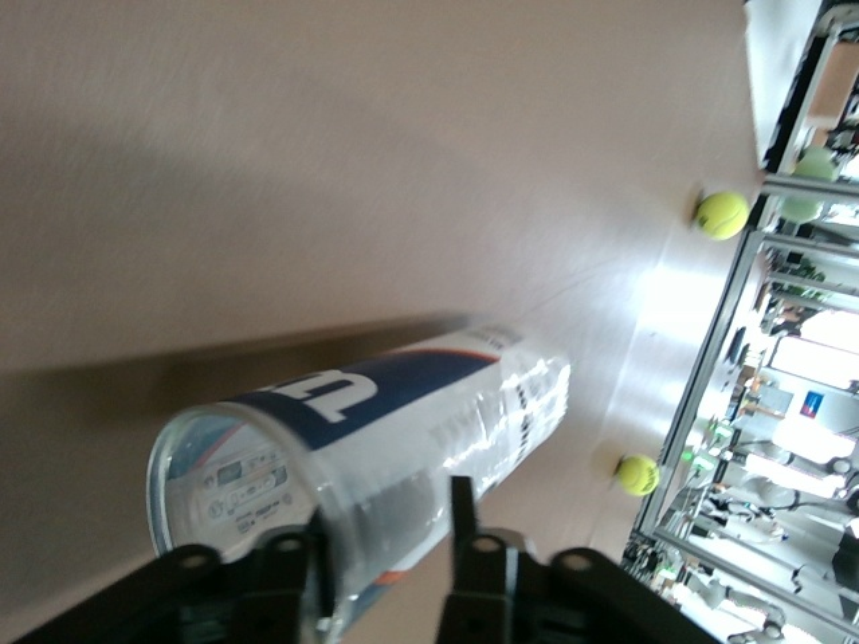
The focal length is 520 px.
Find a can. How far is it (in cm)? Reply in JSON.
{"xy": [363, 443], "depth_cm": 15.0}
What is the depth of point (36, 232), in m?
0.128
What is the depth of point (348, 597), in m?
0.131
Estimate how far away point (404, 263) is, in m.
0.250
